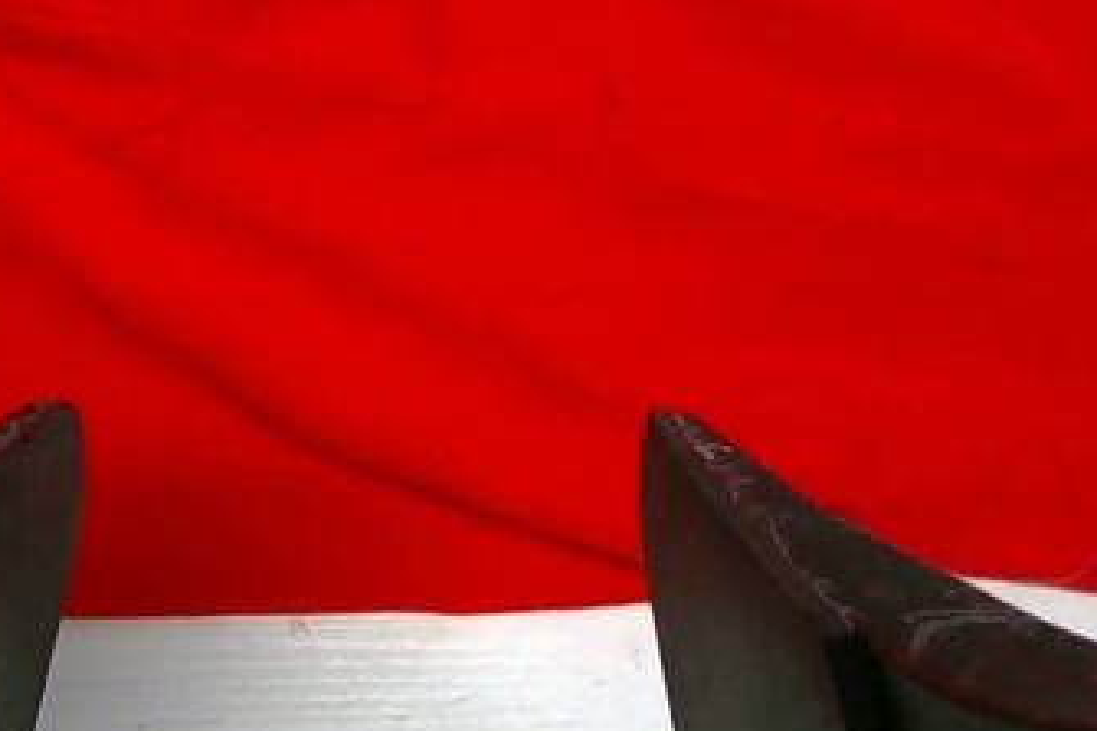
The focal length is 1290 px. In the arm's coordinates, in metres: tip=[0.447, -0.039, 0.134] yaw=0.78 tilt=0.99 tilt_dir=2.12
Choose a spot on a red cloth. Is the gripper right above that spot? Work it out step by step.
Red cloth: pixel (407, 50)
Where the gripper would land: (188, 410)
Offset right in the picture ≈ 0.045 m
Offset up in the picture ≈ 0.077 m
Picture right, in the arm's axes = (cos(yaw), sin(yaw)) = (cos(0.78), sin(0.78)) = (0.711, 0.703)
Picture up, in the arm's axes = (-sin(yaw), cos(yaw)) = (-0.703, 0.711)
Move = offset right · picture right + offset up · picture up = 0.045 · (0.711, 0.703) + 0.077 · (-0.703, 0.711) = (-0.022, 0.086) m
Goal = tip + move = (0.447, -0.039) + (-0.022, 0.086) = (0.425, 0.047) m
Distance to move = √((-0.022)² + 0.086²) = 0.089 m
Lined up (within 0.02 m)? 0.089 ≥ 0.02, so no
